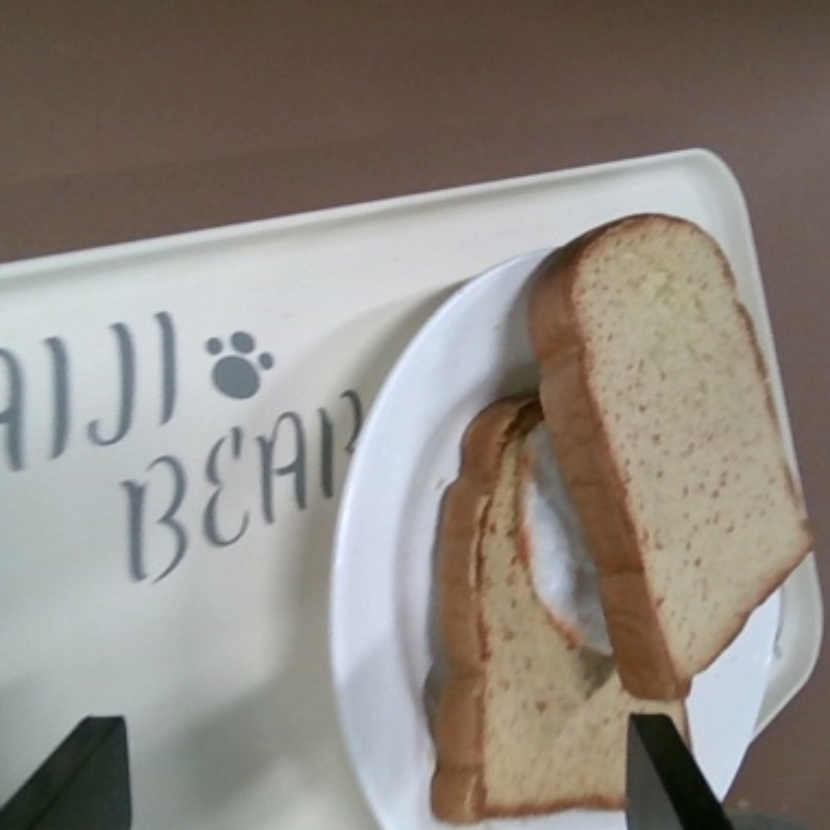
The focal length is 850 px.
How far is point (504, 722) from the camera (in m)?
0.250
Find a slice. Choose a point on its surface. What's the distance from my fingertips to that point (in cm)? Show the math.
Where the fingertips would meet: at (380, 731), depth ≈ 16.4 cm
Slice: at (656, 386), depth ≈ 26.5 cm
Forward = object depth - fingertip depth = 26.5 - 16.4 = 10.1 cm
Right of the fingertips ≈ 8.0 cm
Down from the fingertips ≈ -7.0 cm
Distance = √(forward² + right² + down²) = √(10.1² + 8.0² + (-7.0)²) = 14.7 cm
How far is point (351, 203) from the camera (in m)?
0.269
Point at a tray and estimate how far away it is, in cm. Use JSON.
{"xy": [57, 469], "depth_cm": 20.5}
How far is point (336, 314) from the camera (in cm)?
26.1
